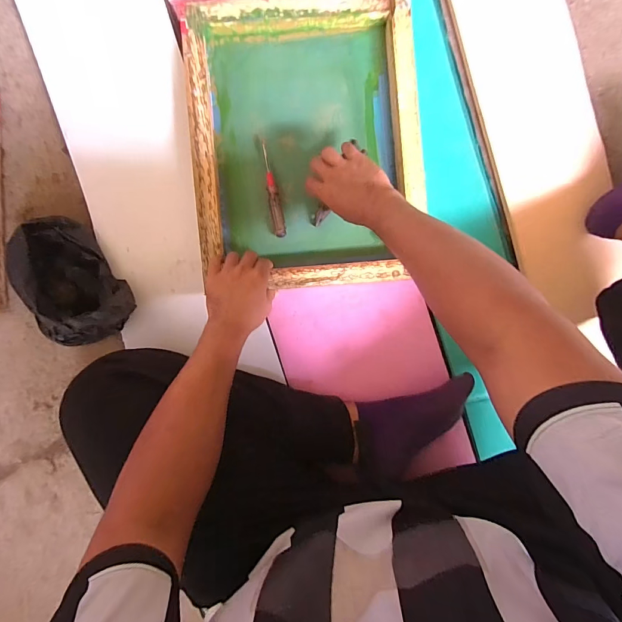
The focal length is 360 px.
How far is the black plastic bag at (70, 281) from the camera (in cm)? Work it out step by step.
Endpoints: (27, 221), (105, 339)
Physical span ≈ 22.6 cm
Apparent span = √((105 − 27)² + (339 − 221)²) = 141 px
Depth = focal length × physical span ÷ apparent span = 360 × 22.6 ÷ 141 = 57.7 cm
